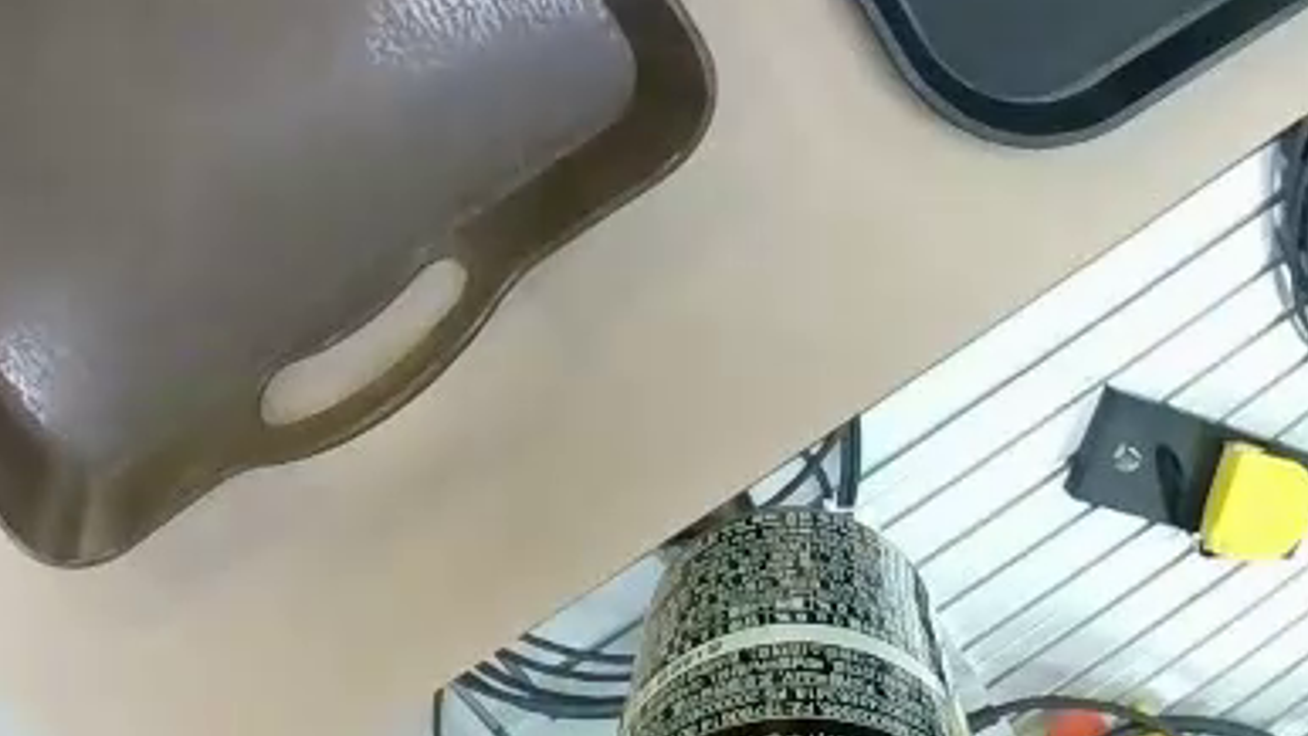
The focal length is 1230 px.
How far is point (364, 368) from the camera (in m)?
0.390
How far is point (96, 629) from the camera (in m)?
0.415
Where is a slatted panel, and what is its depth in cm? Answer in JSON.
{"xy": [1045, 415], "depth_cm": 61.2}
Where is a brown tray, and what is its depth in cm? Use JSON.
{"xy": [133, 62], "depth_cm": 34.4}
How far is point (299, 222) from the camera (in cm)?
37.3
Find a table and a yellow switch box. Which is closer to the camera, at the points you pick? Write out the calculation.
Table: at (808, 195), depth ≈ 40.2 cm
Yellow switch box: at (1255, 507), depth ≈ 61.5 cm
Comparison: 40.2 < 61.5
Closer: table
